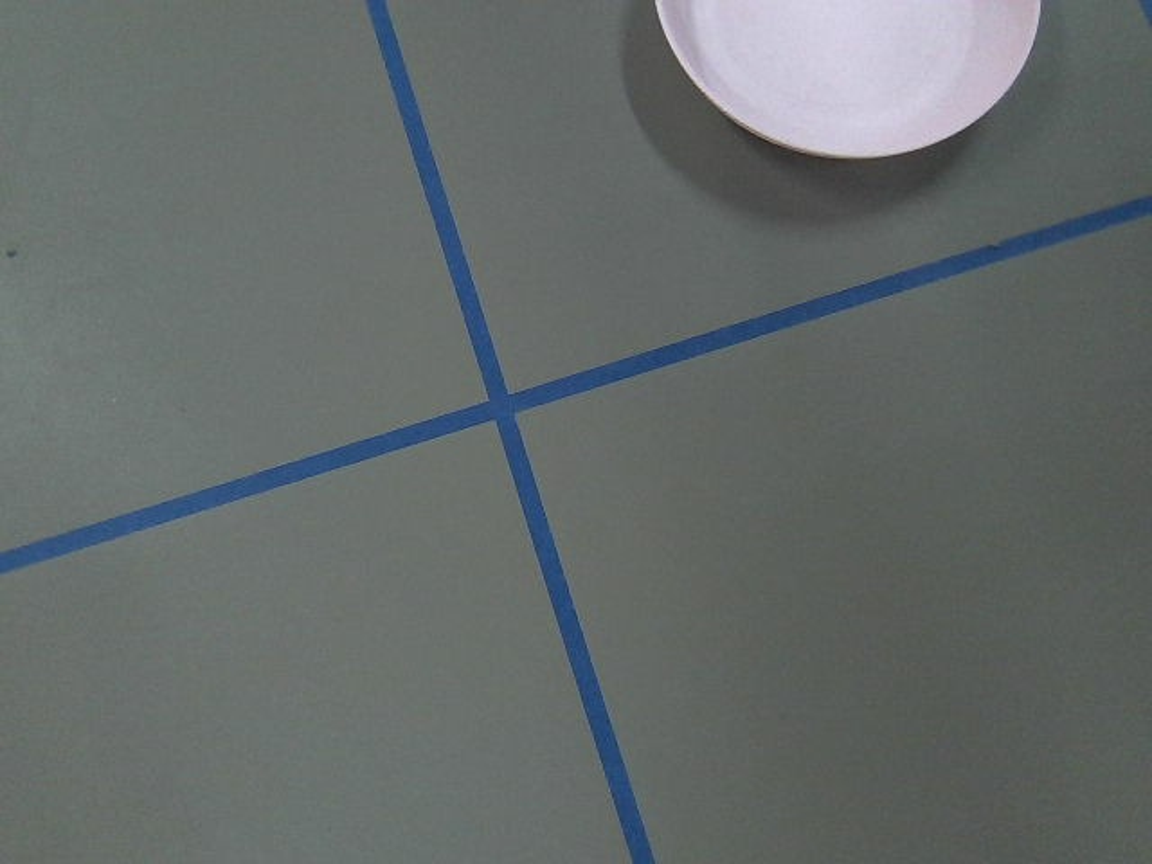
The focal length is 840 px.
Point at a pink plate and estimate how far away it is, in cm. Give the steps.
Location: (850, 80)
Endpoints: (693, 79), (1014, 79)
Size in the image = 1014 - 693 = 321 px
True size ≈ 16.2 cm
Depth = focal length · true size / size in the image = 840 · 16.2 / 321 = 42.4 cm
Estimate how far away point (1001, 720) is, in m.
0.404
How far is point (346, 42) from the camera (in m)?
0.448
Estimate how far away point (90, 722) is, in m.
0.401
